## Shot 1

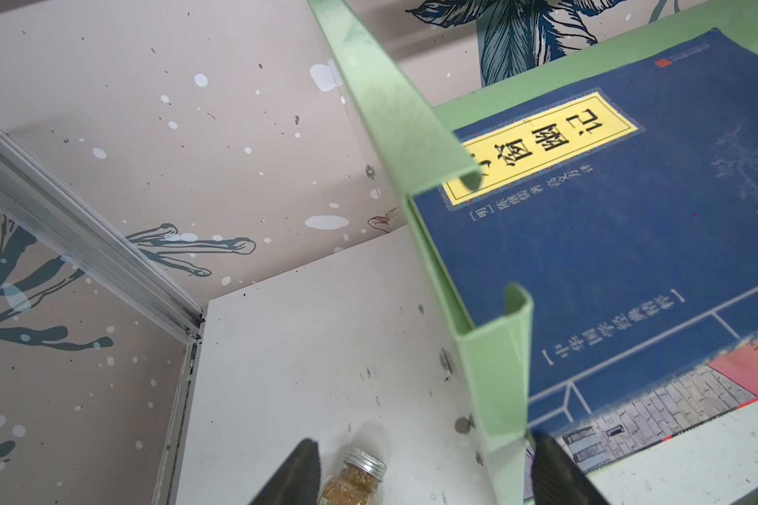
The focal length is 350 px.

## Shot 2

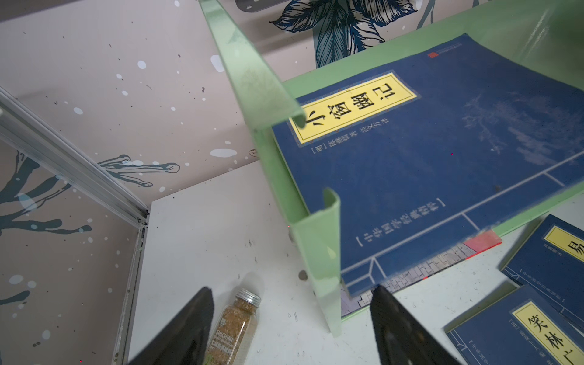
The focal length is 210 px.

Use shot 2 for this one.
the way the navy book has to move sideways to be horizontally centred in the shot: left.
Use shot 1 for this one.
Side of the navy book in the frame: right.
